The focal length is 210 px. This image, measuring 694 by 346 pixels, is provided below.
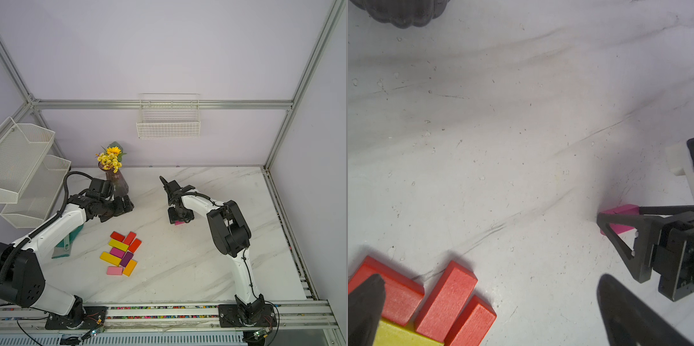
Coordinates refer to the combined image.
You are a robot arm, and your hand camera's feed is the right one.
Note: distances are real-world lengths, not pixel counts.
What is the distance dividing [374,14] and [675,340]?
0.249 meters

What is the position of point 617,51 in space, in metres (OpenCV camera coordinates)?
(0.132, -0.160, 0.314)

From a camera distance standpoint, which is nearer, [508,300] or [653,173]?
[508,300]

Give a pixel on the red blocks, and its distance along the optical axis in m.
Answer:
(448, 297), 0.196 m

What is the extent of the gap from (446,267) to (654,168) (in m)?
0.336

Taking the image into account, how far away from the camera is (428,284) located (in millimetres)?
200

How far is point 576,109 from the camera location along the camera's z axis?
11.10 inches

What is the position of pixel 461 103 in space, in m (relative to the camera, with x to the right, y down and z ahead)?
(-0.061, -0.066, 0.208)

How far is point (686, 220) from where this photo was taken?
241 mm

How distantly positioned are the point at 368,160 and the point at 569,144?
0.726 feet

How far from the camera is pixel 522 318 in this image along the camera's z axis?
25.6 centimetres

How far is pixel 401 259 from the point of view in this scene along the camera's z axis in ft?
0.613

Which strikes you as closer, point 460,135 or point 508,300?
point 460,135

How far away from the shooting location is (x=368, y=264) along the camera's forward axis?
0.162 meters

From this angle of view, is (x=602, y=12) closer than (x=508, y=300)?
No

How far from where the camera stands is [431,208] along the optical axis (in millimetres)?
198

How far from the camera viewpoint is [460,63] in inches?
8.08

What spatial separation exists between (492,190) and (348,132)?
141 millimetres
